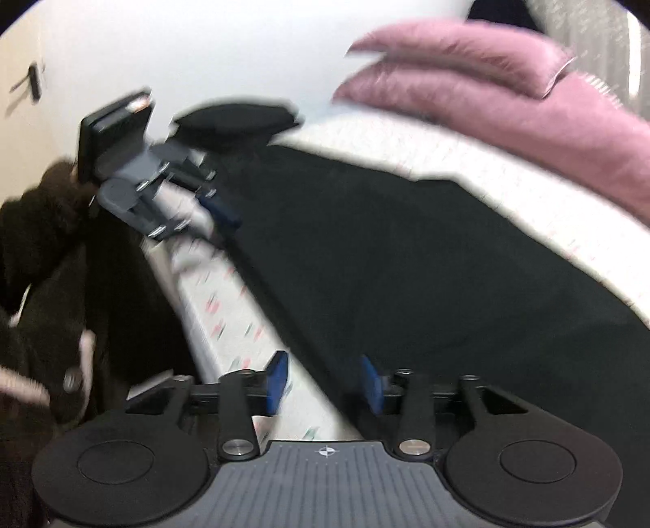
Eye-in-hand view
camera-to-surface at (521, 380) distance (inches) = 6.6
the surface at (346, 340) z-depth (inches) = 8.3
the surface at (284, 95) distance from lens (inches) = 49.2
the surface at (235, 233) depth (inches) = 13.0
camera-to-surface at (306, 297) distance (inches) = 9.8
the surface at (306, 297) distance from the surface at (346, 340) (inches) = 2.3
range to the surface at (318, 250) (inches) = 11.5
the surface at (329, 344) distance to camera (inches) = 8.2
